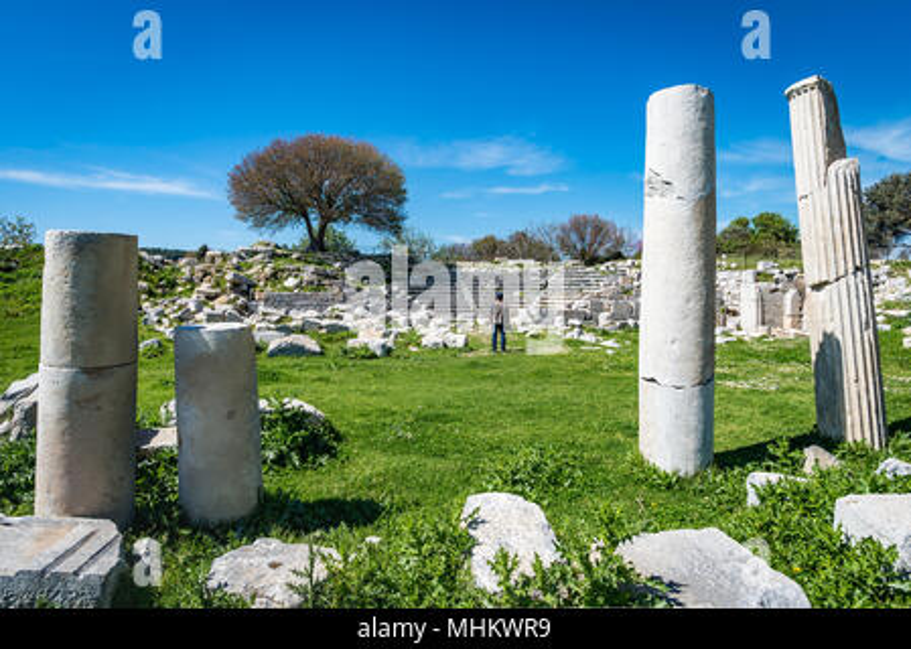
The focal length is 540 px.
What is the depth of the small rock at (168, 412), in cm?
659.8
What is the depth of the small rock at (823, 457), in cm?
524.0
